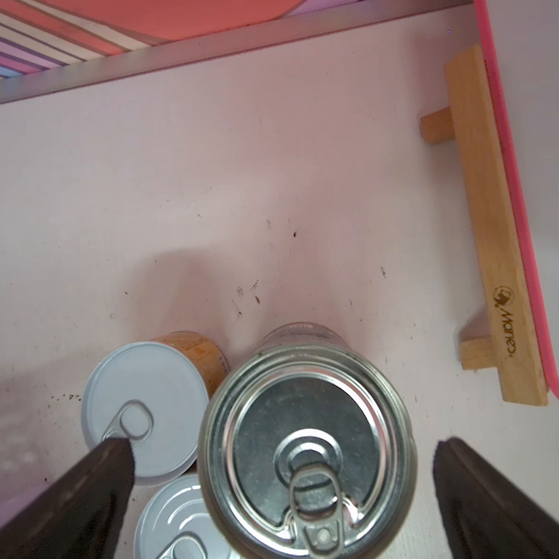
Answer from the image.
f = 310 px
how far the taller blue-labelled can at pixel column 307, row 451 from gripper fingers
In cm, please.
3.6 centimeters.
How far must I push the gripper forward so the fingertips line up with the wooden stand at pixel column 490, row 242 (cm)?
10.6 centimeters.
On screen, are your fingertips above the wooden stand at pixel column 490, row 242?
No.
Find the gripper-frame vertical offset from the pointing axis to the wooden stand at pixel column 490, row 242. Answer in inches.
Up: 1.0 inches.
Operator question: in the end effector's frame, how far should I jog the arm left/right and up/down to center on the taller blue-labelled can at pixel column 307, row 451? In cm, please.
Right: 0.7 centimeters, down: 2.7 centimeters.
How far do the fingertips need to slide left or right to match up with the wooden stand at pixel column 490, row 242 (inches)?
Right: 4.5 inches.
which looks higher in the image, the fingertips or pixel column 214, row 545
The fingertips.
